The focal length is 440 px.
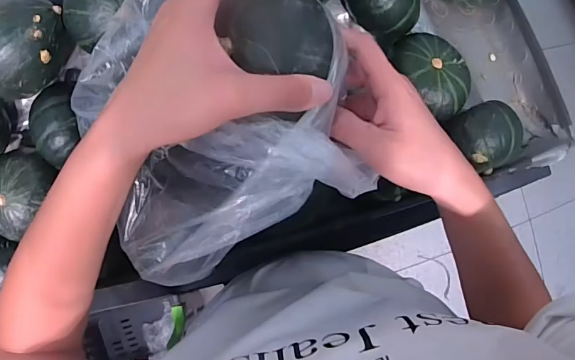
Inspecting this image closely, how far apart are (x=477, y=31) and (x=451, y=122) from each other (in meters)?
0.203

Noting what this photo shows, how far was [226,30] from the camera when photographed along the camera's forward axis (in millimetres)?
238

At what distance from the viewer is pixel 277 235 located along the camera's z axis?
400mm

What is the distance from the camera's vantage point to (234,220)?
24.4 centimetres

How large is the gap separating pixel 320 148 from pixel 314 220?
15.1 centimetres

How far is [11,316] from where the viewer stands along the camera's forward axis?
249 mm

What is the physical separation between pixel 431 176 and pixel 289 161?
0.097 metres

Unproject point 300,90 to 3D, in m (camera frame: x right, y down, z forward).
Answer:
(0.007, -0.046, 0.221)

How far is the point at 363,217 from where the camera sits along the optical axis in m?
0.406

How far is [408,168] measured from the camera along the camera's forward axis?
0.270m

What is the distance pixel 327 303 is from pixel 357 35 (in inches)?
7.73

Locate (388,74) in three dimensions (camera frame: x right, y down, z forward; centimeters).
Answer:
(6.6, -6.7, 27.3)

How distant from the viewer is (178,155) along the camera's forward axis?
264 mm

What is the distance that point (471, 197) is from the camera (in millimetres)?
283

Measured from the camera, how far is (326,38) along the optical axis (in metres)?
0.234

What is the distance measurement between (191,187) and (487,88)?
41.7 cm

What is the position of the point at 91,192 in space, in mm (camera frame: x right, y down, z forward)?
(-109, 7, 229)
